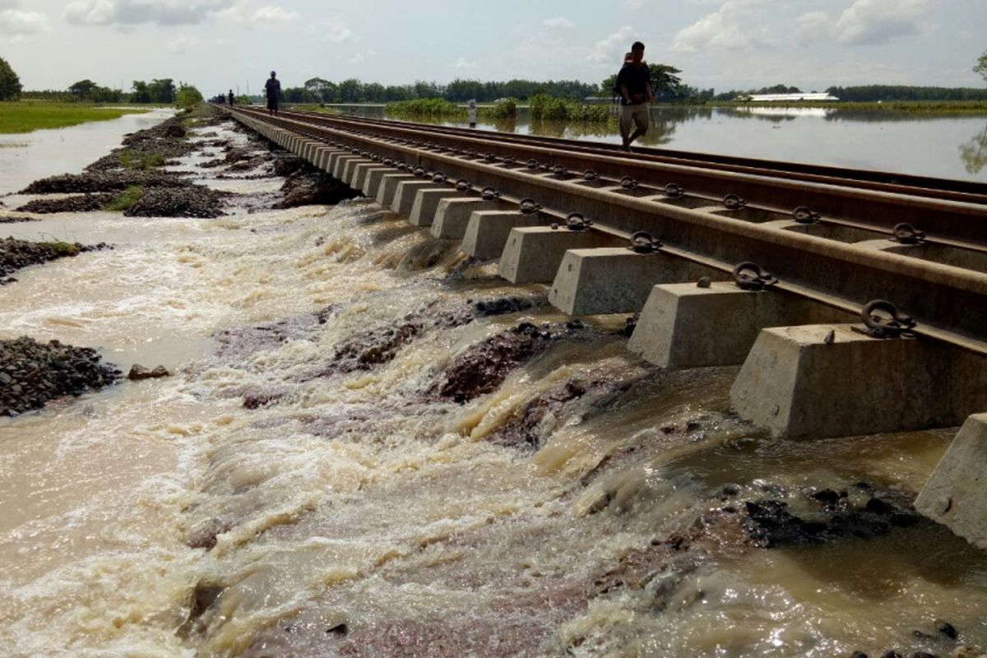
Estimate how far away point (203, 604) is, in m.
4.090
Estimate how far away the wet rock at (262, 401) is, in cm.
704.7
